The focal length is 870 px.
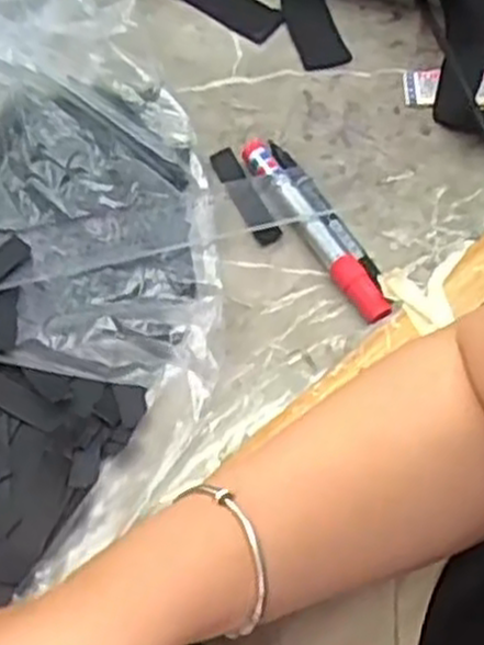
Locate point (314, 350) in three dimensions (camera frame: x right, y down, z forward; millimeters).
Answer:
(39, 15, 481)

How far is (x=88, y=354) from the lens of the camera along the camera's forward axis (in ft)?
1.480

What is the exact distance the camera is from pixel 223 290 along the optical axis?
19.34 inches

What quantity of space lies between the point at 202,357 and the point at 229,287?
0.060 meters

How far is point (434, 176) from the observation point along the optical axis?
0.535m

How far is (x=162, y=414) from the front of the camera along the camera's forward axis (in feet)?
1.484

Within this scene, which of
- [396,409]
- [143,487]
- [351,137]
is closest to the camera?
[396,409]

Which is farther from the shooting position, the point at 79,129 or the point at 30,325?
the point at 79,129

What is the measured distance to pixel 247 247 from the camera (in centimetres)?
51.0

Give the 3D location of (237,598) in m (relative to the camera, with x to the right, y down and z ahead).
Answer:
(-0.002, 0.105, 0.331)

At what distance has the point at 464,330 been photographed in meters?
0.374

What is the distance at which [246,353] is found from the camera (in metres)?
0.481

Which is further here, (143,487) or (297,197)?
(297,197)

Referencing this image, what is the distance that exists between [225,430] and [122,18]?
259mm

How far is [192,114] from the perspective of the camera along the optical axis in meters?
0.553

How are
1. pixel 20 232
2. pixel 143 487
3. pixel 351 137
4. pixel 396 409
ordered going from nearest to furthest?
pixel 396 409, pixel 143 487, pixel 20 232, pixel 351 137

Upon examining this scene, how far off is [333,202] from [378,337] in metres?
0.098

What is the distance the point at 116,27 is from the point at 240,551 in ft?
1.102

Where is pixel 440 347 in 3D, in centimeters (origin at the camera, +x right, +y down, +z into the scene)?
(8.4, 1.1, 37.6)

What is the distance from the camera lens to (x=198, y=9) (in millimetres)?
600

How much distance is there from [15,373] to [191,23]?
28.3 centimetres

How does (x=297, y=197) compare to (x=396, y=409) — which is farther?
(x=297, y=197)

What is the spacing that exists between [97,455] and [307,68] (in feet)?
0.948
